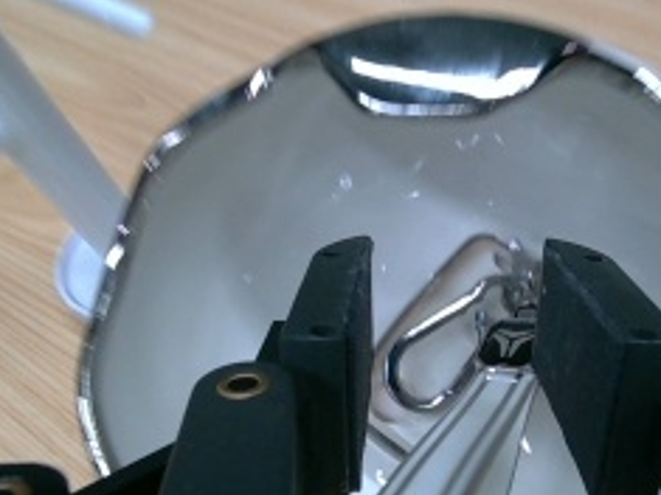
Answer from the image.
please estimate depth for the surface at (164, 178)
13.3 cm

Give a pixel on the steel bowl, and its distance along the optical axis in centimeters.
(234, 240), 15.7 cm

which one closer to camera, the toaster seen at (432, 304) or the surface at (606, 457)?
The camera can't see the toaster from here.

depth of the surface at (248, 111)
13.2 cm

